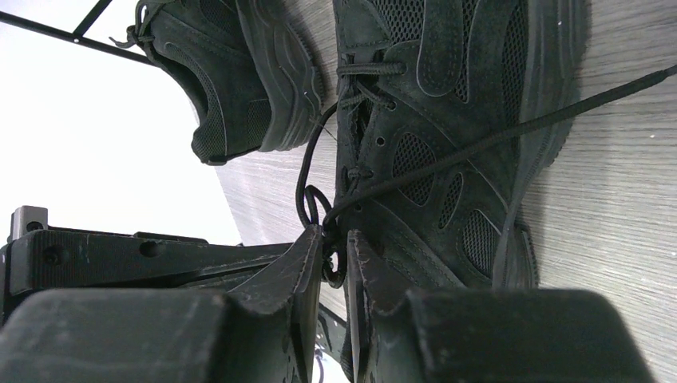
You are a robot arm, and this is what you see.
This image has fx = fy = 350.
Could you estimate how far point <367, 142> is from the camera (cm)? about 15.0 cm
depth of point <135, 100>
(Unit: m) about 0.687 m
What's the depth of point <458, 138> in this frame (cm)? about 13.9 cm
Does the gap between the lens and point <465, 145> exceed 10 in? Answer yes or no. no
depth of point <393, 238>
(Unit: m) about 0.153 m
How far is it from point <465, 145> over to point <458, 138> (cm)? about 0.4 cm
